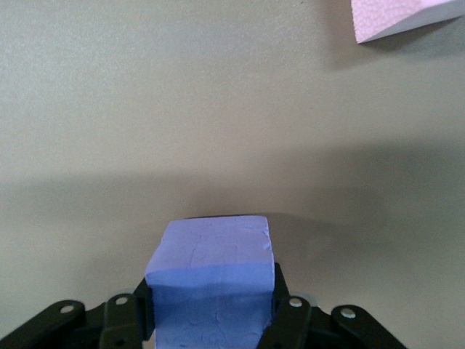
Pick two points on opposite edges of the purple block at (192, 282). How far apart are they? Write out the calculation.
Physical span ≈ 5.4 cm
Endpoints: (147, 282), (273, 282)
Apparent span = 273 - 147 = 126 px
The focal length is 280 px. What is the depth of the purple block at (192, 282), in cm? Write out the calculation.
Distance from the camera = focal length · physical span / apparent span = 280 · 5.4 / 126 = 12.0 cm
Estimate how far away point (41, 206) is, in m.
0.181
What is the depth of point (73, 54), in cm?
16.0
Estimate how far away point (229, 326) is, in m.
0.124
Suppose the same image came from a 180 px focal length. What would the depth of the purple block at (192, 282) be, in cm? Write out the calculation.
Distance from the camera = focal length · physical span / apparent span = 180 · 5.4 / 126 = 7.7 cm
